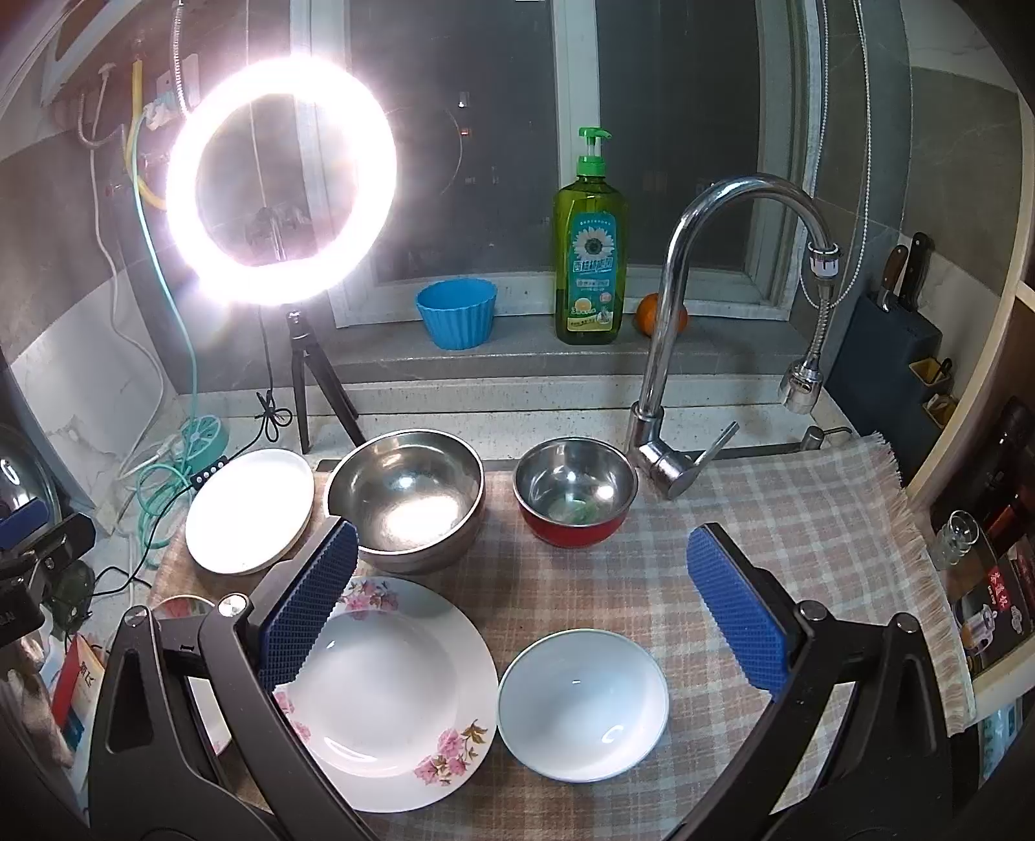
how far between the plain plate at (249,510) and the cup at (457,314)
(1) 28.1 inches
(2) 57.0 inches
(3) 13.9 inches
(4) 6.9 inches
(3)
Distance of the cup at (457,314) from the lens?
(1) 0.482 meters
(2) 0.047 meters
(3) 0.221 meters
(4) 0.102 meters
(1)
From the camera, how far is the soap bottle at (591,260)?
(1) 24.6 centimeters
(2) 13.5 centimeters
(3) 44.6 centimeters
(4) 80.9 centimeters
(3)
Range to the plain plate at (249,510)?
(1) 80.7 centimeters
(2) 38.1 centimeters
(2)
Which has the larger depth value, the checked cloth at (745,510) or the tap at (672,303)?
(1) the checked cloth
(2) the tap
(1)
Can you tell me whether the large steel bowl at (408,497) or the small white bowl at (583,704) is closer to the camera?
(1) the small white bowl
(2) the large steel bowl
(1)
